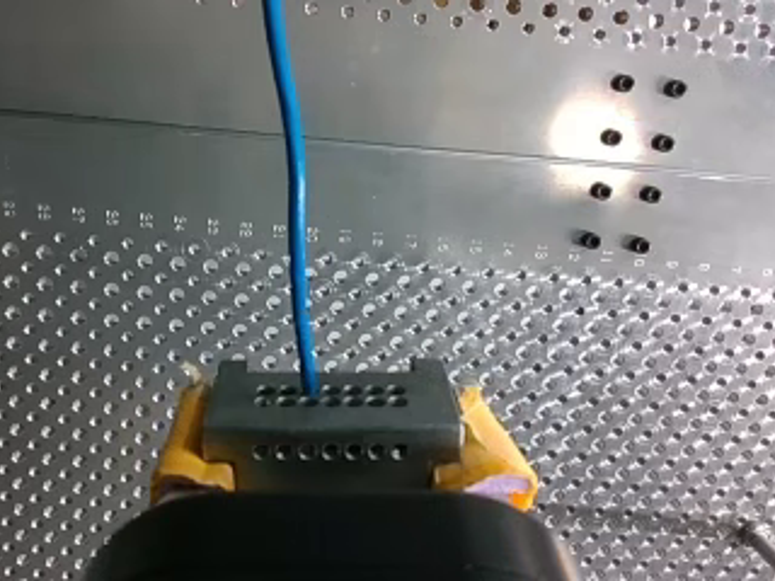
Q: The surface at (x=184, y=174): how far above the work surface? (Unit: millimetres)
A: 0
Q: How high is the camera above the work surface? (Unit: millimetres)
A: 433
